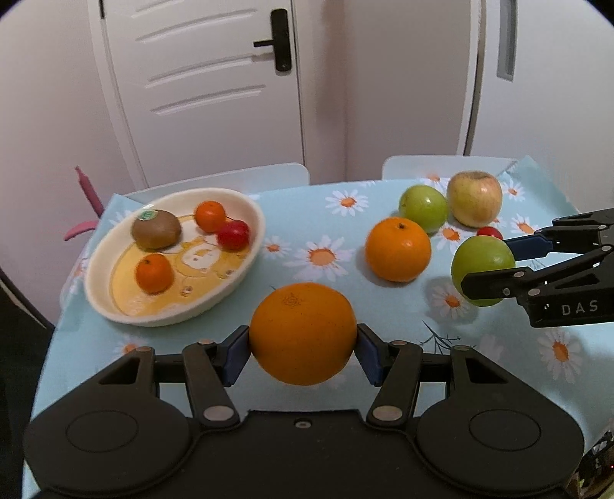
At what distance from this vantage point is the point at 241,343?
0.13m

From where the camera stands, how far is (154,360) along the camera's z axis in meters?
0.09

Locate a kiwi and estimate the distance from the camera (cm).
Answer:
(156, 228), 28.1 cm

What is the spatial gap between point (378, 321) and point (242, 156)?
1.16 metres

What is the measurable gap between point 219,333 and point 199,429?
178 millimetres

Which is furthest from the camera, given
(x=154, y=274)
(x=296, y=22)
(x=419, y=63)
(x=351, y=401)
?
(x=296, y=22)

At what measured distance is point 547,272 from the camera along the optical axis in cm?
11.2

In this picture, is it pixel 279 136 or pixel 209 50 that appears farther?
pixel 279 136

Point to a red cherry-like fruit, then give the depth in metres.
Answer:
[233,235], 0.276 metres

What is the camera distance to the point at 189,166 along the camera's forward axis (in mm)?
1186

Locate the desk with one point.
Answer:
(384, 215)

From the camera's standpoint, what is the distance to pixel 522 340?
7.60 inches

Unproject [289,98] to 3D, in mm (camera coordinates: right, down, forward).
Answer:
(-59, -690, 1041)

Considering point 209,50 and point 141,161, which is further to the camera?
point 141,161

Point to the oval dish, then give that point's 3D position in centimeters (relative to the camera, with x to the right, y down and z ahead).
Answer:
[253,215], at (-5.2, -5.2, 29.0)

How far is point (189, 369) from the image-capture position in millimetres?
82

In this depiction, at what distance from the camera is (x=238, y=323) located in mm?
233

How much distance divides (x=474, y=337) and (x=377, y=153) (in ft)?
2.58

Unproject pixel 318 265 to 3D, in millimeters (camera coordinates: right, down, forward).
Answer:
(14, 0, 277)

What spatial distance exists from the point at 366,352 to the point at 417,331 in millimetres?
116

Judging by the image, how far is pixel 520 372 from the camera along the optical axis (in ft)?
0.57
